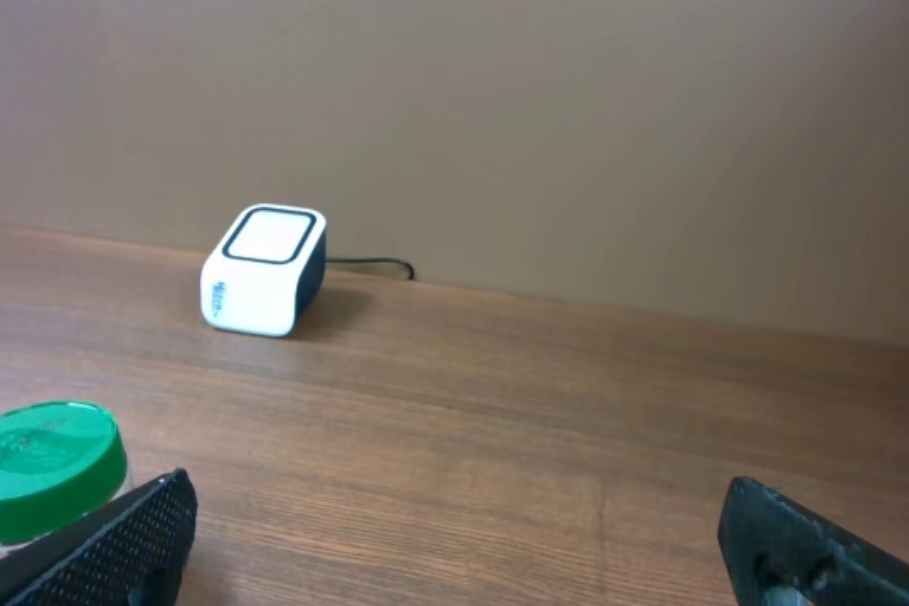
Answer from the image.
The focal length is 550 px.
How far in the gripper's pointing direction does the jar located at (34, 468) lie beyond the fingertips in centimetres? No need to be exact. Projected onto the approach axis, the distance from the fingertips to the jar located at (34, 468) comes to 10 cm.
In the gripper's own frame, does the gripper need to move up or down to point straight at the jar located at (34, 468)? In the tool frame, the vertical direction toward the jar located at (34, 468) is down.
